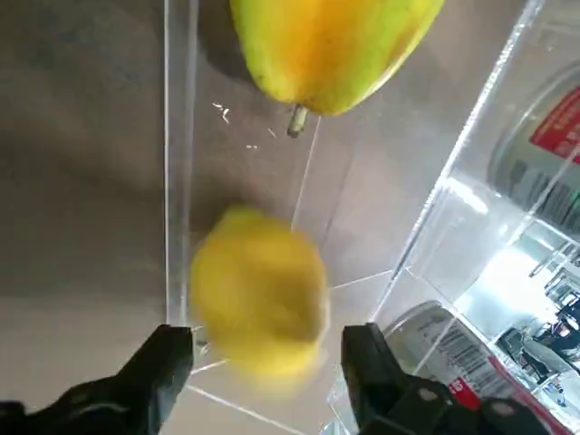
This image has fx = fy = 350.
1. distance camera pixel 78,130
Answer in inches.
4.9 inches
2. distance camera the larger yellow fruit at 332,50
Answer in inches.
3.7 inches
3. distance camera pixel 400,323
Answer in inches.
6.9 inches
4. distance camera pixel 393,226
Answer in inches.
10.6 inches
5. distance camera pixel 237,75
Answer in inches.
5.6 inches
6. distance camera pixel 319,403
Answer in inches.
17.1 inches
